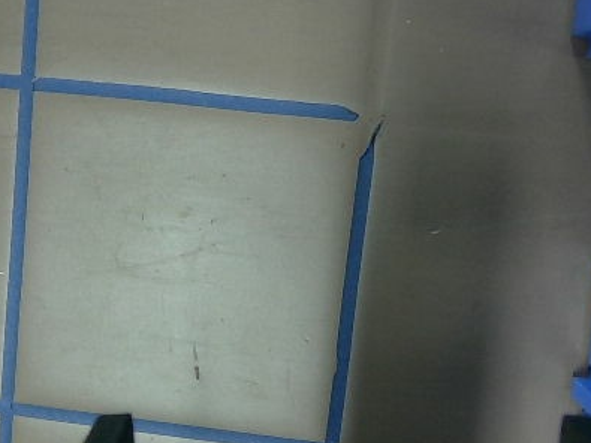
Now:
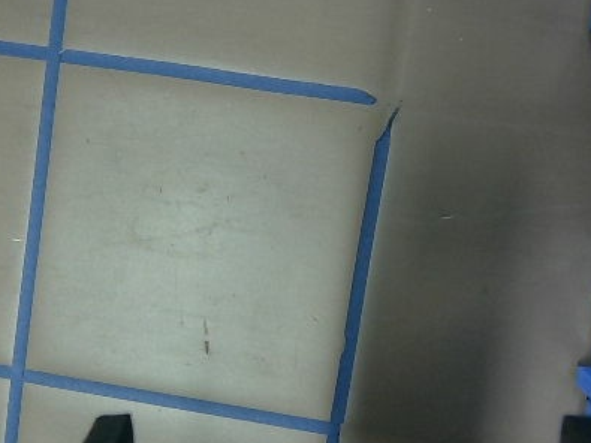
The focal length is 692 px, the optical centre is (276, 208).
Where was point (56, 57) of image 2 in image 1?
[29, 86]
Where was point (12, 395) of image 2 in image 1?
[2, 429]
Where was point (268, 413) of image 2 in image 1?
[262, 437]
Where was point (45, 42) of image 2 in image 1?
[18, 71]
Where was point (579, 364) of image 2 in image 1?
[575, 375]
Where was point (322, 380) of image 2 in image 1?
[315, 402]
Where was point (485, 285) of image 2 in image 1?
[476, 299]
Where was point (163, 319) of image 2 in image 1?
[152, 346]
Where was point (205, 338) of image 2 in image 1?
[195, 364]
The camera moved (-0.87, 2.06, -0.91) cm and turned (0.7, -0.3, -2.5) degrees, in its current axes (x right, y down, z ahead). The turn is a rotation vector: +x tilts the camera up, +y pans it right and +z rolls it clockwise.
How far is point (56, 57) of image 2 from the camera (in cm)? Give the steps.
Match in image 1: (29, 86)
Lens distortion: small
Without the rotation = (29, 86) rotated by (-0.7, 0.3, 2.5) degrees = (39, 84)
Shift in y = 84 - 57 = 27 px
Pixels from centre = 84 - 208 = -124 px
Depth = (focal length · move down - pixels from centre · move ahead) / shift = (692 · 2.06 - (-124) · (-0.91)) / 27 = (1425.52 - 112.84) / 27 = 1312.68 / 27 = 48.6 cm
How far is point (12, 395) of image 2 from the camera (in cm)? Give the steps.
Match in image 1: (2, 429)
Lens distortion: small
Without the rotation = (2, 429) rotated by (-0.7, 0.3, 2.5) degrees = (-4, 426)
Shift in y = 426 - 395 = 31 px
Pixels from centre = 426 - 208 = 218 px
Depth = (focal length · move down - pixels from centre · move ahead) / shift = (692 · 2.06 - 218 · (-0.91)) / 31 = (1425.52 - (-198.38)) / 31 = 1623.9 / 31 = 52.4 cm
